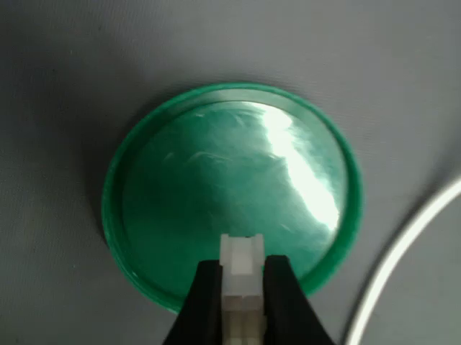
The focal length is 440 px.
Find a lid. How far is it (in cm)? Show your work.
Position in the image: (235, 159)
Opposite edges: (102, 209), (358, 176)
Size in the image = sqrt((358 - 102)**2 + (209 - 176)**2) = 258 px
Physical size ~ 8.5 cm
Distance from the camera = focal length * physical size / size in the image = 440 * 8.5 / 258 = 14.5 cm
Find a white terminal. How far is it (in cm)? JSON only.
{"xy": [235, 277], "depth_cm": 10.4}
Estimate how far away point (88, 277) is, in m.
0.156
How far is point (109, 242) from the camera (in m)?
0.146
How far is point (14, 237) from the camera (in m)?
0.149
